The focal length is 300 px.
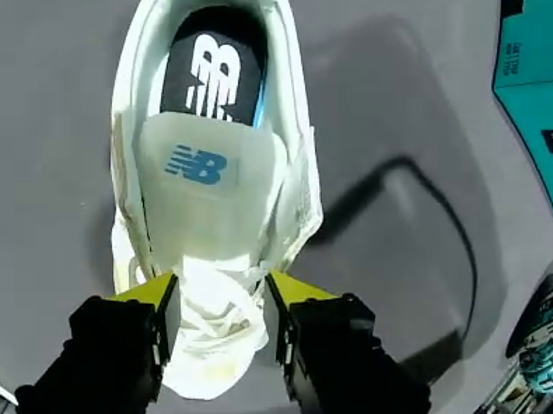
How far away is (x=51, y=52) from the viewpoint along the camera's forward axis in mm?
152

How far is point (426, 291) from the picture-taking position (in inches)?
11.45

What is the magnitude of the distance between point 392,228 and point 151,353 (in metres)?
0.23

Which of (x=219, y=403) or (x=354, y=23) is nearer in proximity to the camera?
(x=354, y=23)

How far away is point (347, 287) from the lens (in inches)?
10.16

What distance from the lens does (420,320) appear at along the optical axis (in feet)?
0.99

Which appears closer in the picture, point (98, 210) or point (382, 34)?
point (98, 210)

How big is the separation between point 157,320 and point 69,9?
23.1cm

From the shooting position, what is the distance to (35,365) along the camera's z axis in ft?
0.66

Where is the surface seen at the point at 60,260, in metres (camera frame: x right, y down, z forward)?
(-0.168, 0.050, 0.189)

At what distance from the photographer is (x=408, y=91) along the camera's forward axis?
0.23m

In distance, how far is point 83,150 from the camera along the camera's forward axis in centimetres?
17.7

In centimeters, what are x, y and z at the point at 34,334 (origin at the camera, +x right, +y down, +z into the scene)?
(-22.0, 13.6, 19.5)

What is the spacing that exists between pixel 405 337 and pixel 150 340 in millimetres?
319

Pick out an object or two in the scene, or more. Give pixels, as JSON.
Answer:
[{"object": "shoe", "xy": [202, 167]}]

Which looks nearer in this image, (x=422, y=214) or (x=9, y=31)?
(x=9, y=31)

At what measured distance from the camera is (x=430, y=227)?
271 mm

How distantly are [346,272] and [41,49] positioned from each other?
0.31 meters
